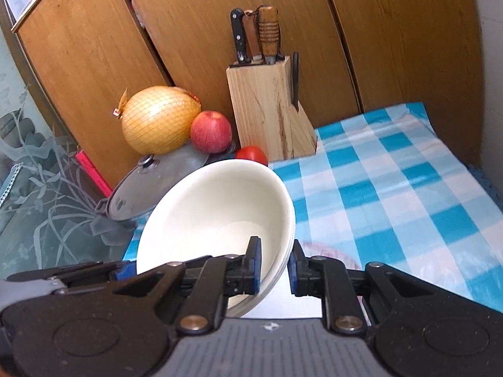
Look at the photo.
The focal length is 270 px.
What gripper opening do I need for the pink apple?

7.9 centimetres

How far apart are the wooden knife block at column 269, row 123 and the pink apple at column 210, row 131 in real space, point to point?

11.5 centimetres

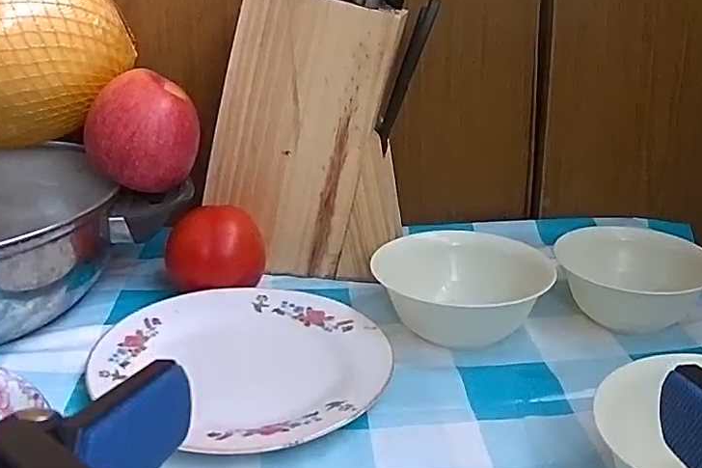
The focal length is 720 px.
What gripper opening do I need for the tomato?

6.9 centimetres

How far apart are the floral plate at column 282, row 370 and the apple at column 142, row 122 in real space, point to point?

18.2 centimetres

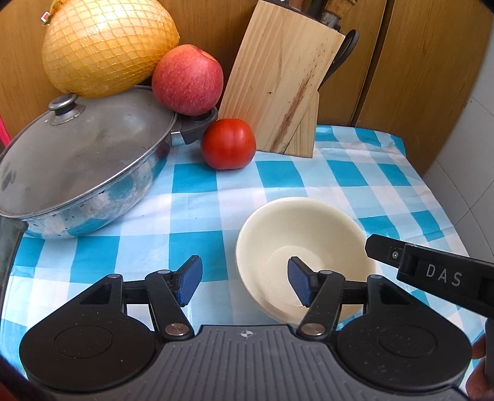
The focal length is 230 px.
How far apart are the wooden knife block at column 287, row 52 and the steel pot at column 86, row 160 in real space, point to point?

29.4 centimetres

